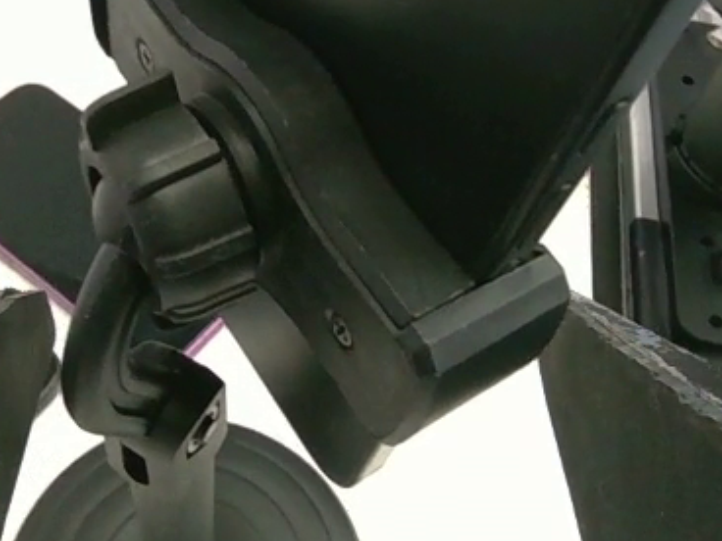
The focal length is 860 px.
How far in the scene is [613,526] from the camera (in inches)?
4.66

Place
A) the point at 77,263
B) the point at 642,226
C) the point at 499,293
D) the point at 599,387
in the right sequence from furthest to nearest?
the point at 642,226
the point at 77,263
the point at 599,387
the point at 499,293

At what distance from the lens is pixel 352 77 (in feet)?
0.33

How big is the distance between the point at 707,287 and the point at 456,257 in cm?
29.4

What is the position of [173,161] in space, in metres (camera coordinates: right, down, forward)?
(-0.022, -0.013, 0.099)

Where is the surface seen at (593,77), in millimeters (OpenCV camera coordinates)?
(19, -16, 72)

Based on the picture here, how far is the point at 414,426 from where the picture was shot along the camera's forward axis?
10.3 cm

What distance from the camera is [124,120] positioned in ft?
0.33

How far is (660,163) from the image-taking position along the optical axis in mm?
401

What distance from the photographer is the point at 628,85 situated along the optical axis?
73mm

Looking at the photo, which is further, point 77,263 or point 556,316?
point 77,263

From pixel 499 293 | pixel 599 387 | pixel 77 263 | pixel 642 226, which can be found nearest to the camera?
pixel 499 293

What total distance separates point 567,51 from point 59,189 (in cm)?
30.3

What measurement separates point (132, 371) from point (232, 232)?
1.51 inches

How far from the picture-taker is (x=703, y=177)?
0.39 metres

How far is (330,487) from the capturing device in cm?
29.5

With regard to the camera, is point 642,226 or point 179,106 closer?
point 179,106

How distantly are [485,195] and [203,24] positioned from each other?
0.04 meters

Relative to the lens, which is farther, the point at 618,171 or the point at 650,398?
the point at 618,171

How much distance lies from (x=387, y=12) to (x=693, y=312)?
0.974 feet

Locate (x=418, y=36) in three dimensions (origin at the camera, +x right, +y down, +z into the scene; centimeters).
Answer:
(0.6, -2.4, 8.7)

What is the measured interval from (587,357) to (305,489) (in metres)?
0.18

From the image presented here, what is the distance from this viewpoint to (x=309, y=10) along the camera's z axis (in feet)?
0.33
